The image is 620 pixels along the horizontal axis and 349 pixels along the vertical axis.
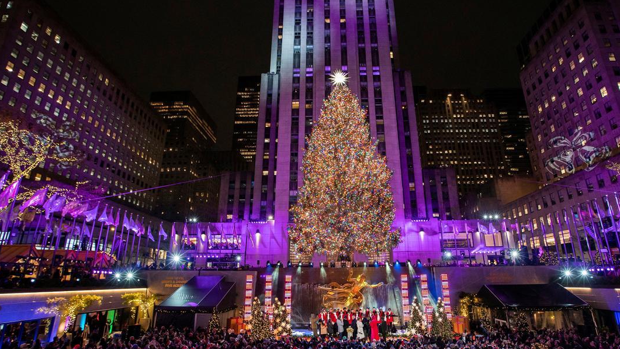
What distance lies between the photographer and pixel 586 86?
5646 cm

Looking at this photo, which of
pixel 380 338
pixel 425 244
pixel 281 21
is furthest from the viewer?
pixel 281 21

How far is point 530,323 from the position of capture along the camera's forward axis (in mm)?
23773

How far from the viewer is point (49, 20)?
6835 cm

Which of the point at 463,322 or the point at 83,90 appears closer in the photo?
the point at 463,322

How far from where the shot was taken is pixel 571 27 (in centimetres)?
6122

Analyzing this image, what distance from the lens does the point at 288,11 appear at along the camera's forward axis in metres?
63.4

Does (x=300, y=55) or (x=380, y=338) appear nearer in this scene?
(x=380, y=338)

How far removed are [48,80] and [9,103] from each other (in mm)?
11228

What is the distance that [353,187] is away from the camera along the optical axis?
32.4 m

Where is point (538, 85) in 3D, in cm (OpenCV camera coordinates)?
(4956, -1938, 7124)

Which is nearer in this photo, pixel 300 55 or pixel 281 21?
pixel 300 55

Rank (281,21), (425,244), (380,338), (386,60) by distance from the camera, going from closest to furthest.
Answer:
(380,338) → (425,244) → (386,60) → (281,21)

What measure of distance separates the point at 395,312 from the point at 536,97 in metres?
67.9

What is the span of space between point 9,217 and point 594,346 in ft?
120

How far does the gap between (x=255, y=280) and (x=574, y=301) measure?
2347 centimetres

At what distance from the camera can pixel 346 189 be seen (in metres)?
32.4

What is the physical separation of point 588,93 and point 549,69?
1381 cm

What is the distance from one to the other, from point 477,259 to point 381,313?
3389 cm

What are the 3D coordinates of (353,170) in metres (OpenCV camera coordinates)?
(4.24, -0.40, 32.68)

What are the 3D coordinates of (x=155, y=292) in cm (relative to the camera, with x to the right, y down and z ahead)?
(-1326, 1019, 2984)

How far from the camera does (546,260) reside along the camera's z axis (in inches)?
1160

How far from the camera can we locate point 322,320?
2360 cm
